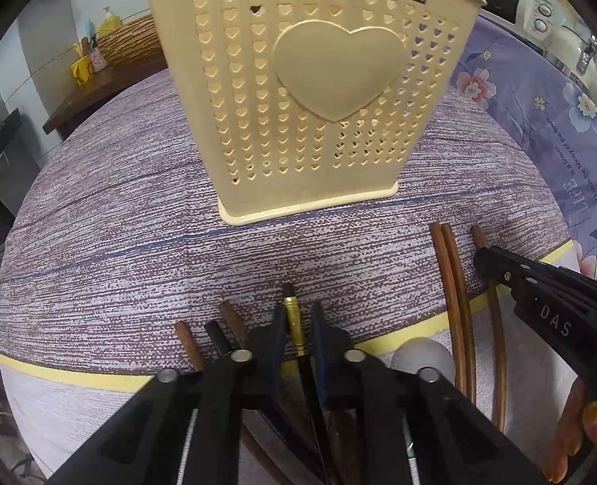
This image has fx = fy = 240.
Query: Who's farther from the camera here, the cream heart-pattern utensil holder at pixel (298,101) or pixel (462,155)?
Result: pixel (462,155)
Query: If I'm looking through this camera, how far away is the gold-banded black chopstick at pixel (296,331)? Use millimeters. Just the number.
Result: 116
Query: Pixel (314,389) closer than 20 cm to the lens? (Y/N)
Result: Y
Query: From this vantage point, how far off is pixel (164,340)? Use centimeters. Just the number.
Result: 11.6
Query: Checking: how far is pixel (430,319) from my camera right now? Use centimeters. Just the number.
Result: 12.6
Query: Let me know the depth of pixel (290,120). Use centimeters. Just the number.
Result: 9.8
